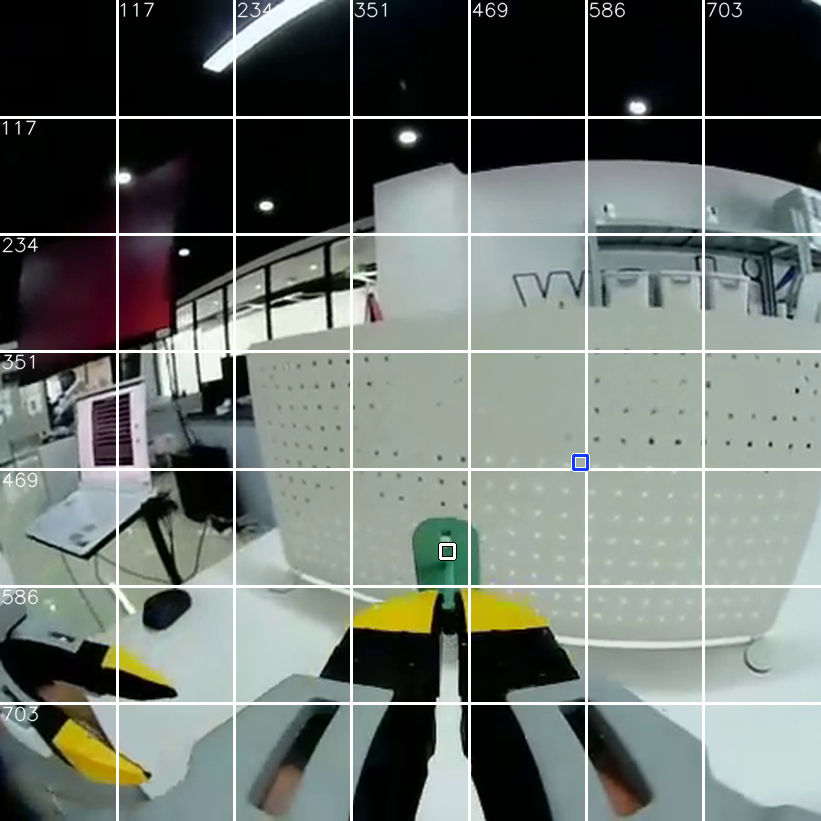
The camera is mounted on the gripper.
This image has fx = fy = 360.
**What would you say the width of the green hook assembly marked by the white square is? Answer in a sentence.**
The green hook assembly marked by the white square has a width of 2.5 cm.

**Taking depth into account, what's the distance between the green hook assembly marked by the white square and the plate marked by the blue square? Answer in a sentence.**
The estimated distance from the plate marked by the blue square to the green hook assembly marked by the white square is 22.3 cm.

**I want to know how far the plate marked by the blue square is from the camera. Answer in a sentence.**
The plate marked by the blue square lies at roughly 31.6 cm from the camera.

